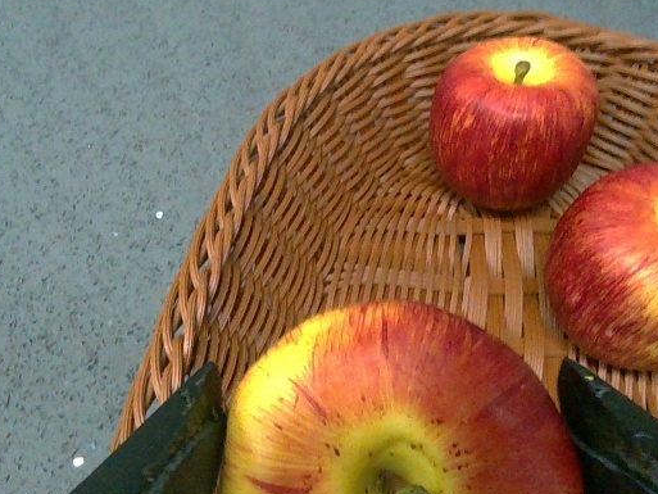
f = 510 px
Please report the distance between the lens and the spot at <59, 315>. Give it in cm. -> 24
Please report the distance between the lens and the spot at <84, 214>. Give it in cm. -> 28
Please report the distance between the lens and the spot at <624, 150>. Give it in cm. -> 26
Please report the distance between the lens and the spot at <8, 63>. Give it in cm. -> 36
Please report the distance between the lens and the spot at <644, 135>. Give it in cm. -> 24
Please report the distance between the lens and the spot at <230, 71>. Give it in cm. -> 35
